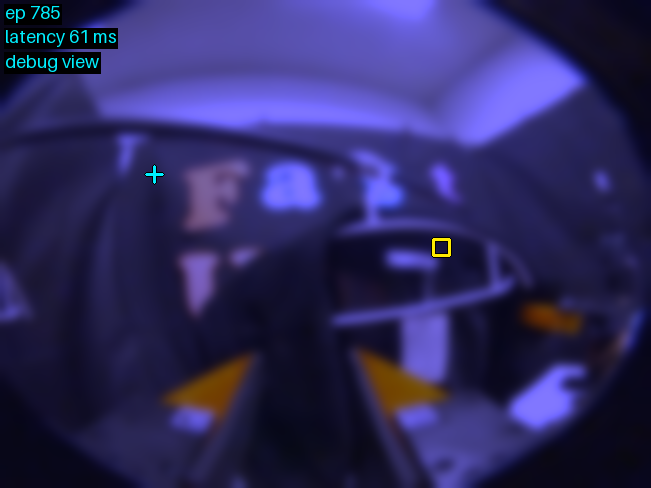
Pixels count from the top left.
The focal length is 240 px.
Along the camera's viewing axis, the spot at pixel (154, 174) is 78 cm out.
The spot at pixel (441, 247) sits 22 cm from the camera.
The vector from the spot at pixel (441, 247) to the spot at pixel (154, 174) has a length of 109 cm.
